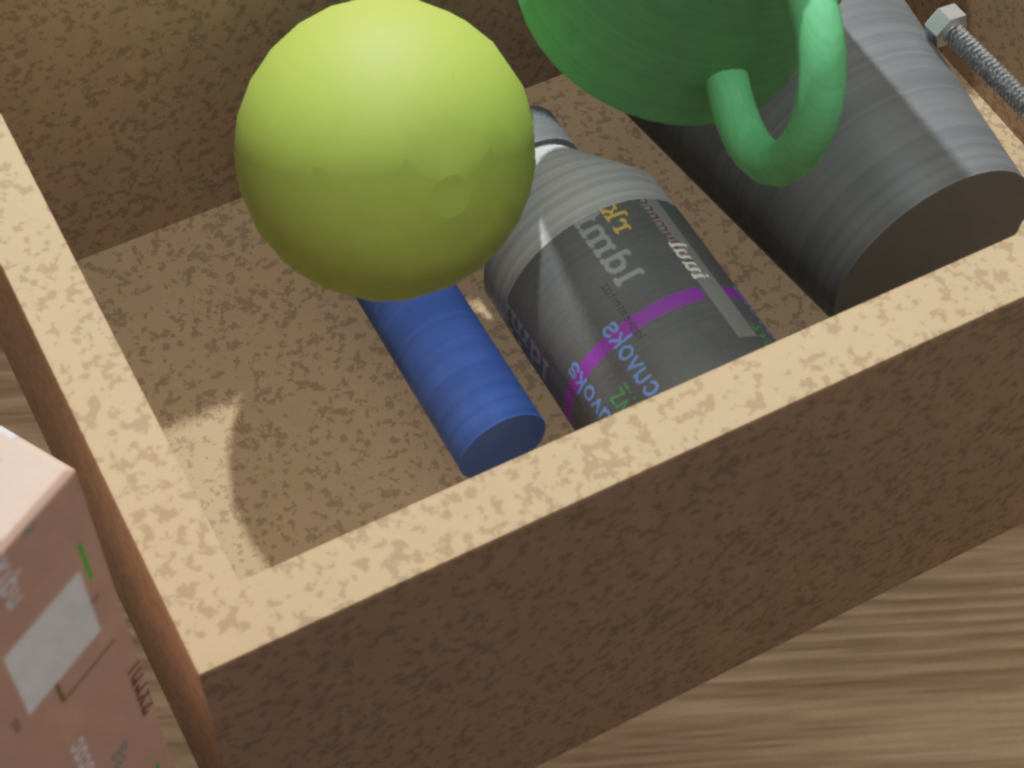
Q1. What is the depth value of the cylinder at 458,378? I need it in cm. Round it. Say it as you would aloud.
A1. Forty-seven centimetres.

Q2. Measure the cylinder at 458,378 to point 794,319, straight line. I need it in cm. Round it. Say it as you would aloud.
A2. Ten centimetres.

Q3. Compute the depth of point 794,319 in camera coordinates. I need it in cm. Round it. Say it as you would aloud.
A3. Fifty-one centimetres.

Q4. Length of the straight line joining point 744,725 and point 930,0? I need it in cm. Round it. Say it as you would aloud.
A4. Twenty-four centimetres.

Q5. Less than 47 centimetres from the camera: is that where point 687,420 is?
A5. Yes.

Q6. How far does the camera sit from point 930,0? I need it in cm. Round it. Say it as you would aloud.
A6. Fifty-six centimetres.

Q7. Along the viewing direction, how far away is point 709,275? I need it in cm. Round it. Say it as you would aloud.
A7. Forty-five centimetres.

